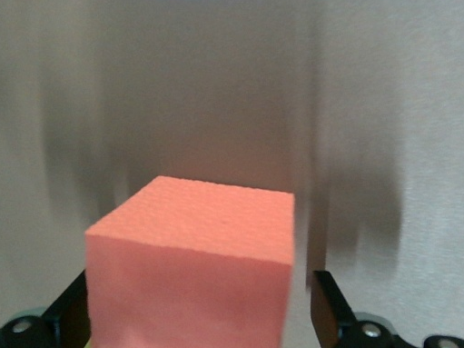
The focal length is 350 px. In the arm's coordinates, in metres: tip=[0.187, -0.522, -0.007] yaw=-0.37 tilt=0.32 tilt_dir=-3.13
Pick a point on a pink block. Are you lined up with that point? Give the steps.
Pink block: at (190, 260)
Going straight down, the gripper lands at: (209, 287)
Gap right in the image ≈ 0.016 m, after correcting for the viewing angle (in raw pixels, the point is left of the landing spot)
Gap up in the image ≈ 0.046 m
Image right, in the arm's axes = (cos(yaw), sin(yaw)) = (cos(-0.37), sin(-0.37)) = (0.932, -0.362)
Image up, in the arm's axes = (-sin(yaw), cos(yaw)) = (0.362, 0.932)
Move = gap right × image right + gap up × image up = 0.016 × (0.932, -0.362) + 0.046 × (0.362, 0.932) = (0.032, 0.037) m
Goal = tip + move = (0.187, -0.522) + (0.032, 0.037) = (0.219, -0.485) m
Distance to move = √(0.032² + 0.037²) = 0.049 m
Lined up (within 0.02 m)? 0.049 ≥ 0.02, so no
